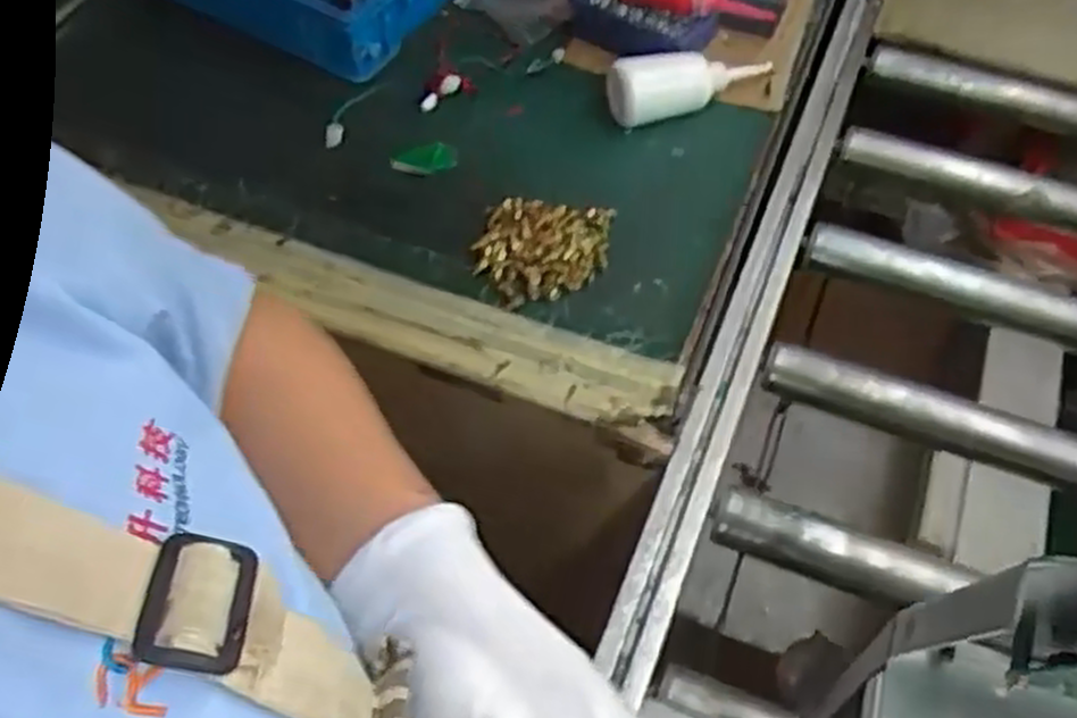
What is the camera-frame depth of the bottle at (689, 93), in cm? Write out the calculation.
Opposite edges: (606, 97), (772, 73)
Physical size across the line of sight: about 16.7 cm
Size in pixels = sqrt((772 - 606)^2 + (97 - 73)^2) = 168 px
Focal length: about 910 px
Depth = focal length * physical size / size in pixels = 910 * 16.7 / 168 = 90.5 cm
